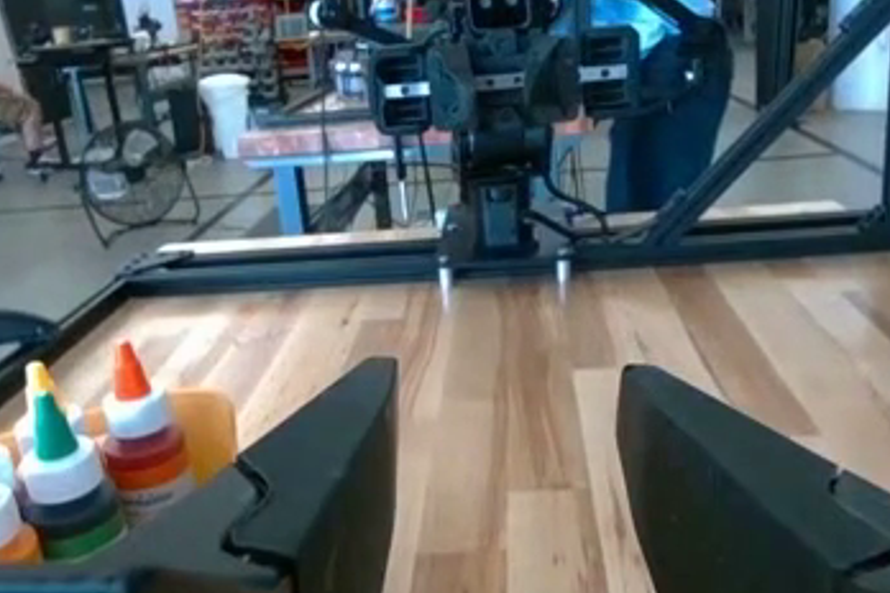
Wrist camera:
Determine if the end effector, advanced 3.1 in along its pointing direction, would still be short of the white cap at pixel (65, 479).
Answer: yes
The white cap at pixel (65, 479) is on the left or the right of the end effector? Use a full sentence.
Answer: For alignment with the white cap at pixel (65, 479), the direction of travel is left.
